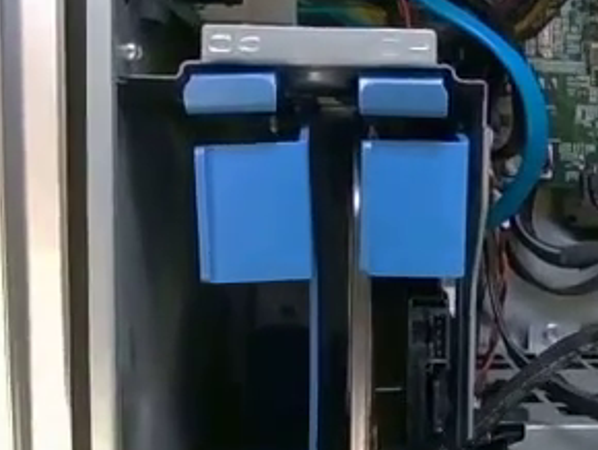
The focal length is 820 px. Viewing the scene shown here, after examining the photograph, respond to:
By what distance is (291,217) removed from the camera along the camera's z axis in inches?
6.13

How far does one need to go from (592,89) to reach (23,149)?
208 millimetres

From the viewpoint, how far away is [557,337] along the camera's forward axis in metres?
0.314

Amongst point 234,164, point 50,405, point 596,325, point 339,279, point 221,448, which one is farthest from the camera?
point 50,405

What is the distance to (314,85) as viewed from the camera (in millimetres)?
159

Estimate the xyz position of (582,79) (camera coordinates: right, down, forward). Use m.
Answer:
(0.103, -0.053, 0.288)

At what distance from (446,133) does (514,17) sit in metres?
0.097

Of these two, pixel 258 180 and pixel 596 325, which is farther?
pixel 596 325

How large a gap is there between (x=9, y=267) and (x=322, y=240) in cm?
17.6

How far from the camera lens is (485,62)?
191 mm

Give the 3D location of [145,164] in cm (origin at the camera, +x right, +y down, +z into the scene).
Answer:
(-2.9, -1.2, 16.1)

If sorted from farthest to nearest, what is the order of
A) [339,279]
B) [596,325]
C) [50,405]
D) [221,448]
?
[50,405] > [596,325] > [221,448] > [339,279]

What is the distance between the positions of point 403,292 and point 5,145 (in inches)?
7.73

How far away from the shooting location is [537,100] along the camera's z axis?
18.6 centimetres

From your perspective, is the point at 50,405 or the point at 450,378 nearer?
the point at 450,378

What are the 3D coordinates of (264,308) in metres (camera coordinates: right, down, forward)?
(-0.012, 0.030, 0.301)

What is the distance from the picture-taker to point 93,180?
145 mm

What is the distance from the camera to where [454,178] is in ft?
0.506

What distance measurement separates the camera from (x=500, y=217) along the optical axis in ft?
0.692

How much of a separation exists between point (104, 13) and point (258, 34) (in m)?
0.028

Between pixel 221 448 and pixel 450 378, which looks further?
pixel 221 448

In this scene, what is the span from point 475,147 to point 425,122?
0.035 ft

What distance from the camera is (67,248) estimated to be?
1.007 feet
